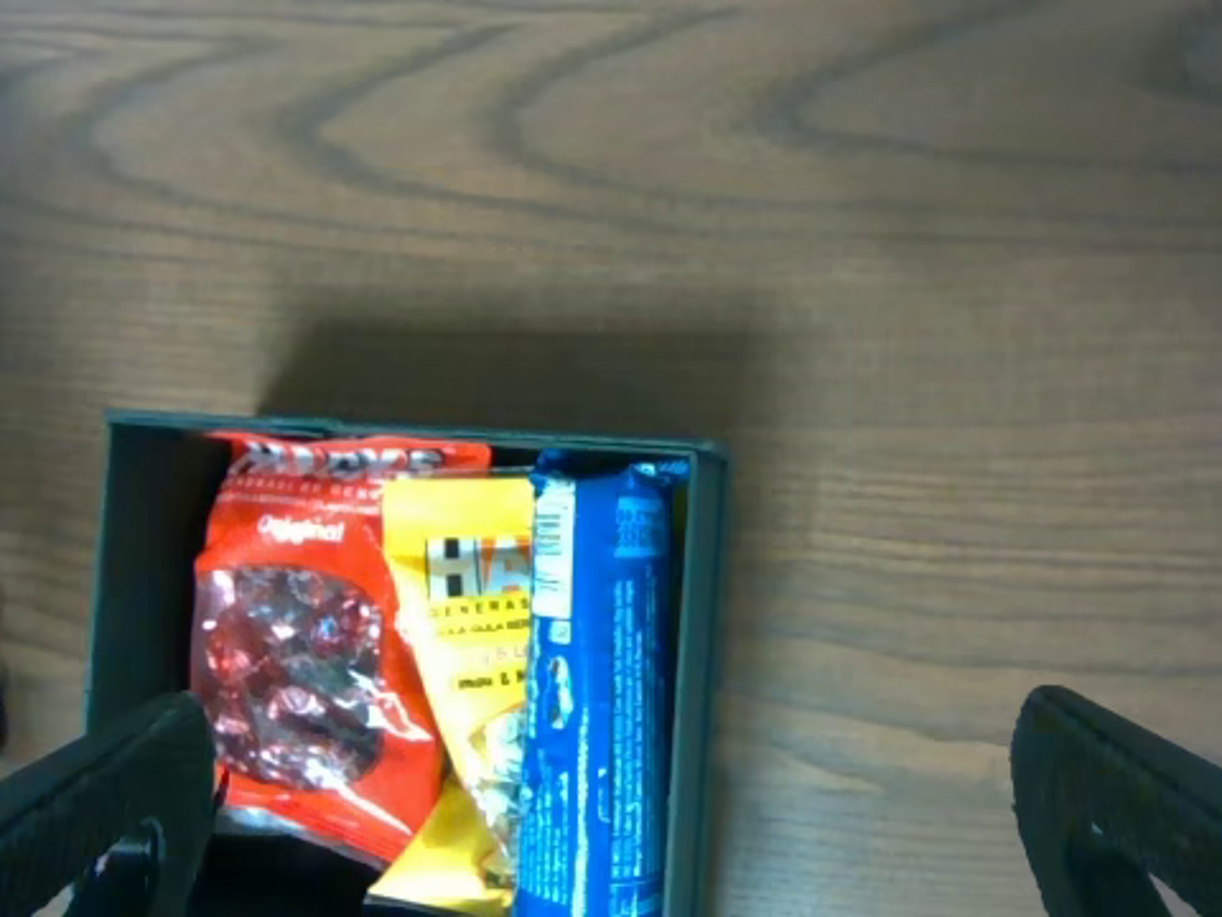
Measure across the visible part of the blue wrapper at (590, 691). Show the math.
Physical size ≈ 4.1 cm
Opposite edges: (529, 689), (669, 694)
Size in pixels = √((669 - 529)² + (694 - 689)²) = 140 px
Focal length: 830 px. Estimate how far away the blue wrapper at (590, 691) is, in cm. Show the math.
Distance = focal length · physical size / size in pixels = 830 · 4.1 / 140 = 24.3 cm
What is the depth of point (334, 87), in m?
0.345
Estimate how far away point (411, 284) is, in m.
0.334
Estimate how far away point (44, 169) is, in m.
0.373
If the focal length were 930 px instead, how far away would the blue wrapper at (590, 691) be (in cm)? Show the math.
Distance = focal length · physical size / size in pixels = 930 · 4.1 / 140 = 27.2 cm
